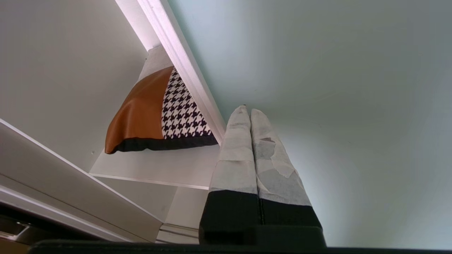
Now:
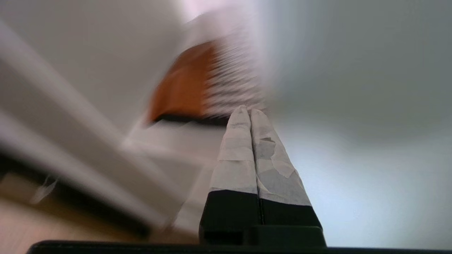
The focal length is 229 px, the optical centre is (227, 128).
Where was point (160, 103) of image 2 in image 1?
[118, 133]
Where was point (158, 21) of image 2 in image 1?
[116, 54]
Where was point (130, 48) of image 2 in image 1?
[89, 82]
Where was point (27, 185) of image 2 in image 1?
out of view
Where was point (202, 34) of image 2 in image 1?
[157, 63]
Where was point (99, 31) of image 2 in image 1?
[56, 70]
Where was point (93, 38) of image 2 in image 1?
[50, 77]
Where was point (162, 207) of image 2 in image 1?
[139, 231]
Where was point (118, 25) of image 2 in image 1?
[75, 62]
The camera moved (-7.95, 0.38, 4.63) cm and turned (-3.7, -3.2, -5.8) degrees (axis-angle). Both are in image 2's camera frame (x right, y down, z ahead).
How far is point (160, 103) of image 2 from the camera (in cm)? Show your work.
Same point in image 1: (118, 133)
Lens distortion: small
With the camera's turn undone = (118, 133) rotated by (3.7, 3.2, 5.8) degrees = (134, 108)
Disparity in x = 134 - 160 = -26 px
Pixels from centre = 134 - 227 = -93 px
Depth = (focal length * move right - pixels from centre * move ahead) / disparity = (229 * (-7.95) - (-93) * 4.63) / (-26) = (-1820.55 - (-430.59)) / (-26) = -1389.96 / (-26) = 53.5 cm
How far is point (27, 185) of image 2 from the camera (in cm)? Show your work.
Same point in image 1: out of view, so can't triangulate
Estimated depth ~ 58.0 cm
